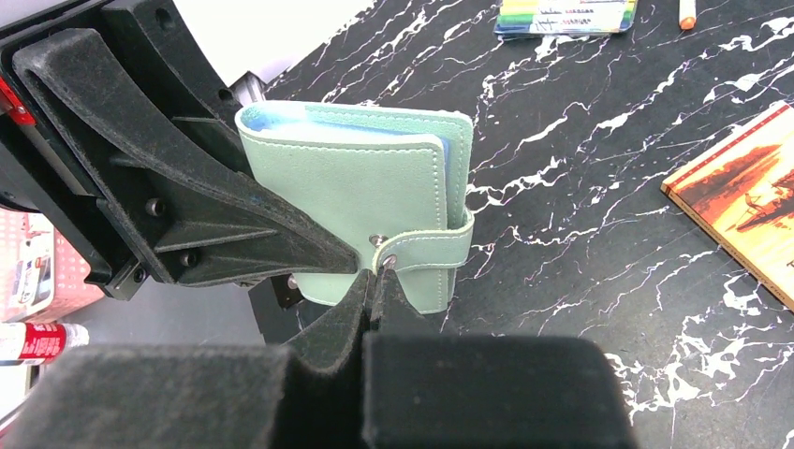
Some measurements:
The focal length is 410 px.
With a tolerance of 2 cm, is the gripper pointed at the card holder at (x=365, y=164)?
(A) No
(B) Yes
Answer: A
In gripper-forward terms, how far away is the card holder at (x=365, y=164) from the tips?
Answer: 0.017 m
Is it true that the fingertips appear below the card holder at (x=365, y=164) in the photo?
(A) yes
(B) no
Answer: A
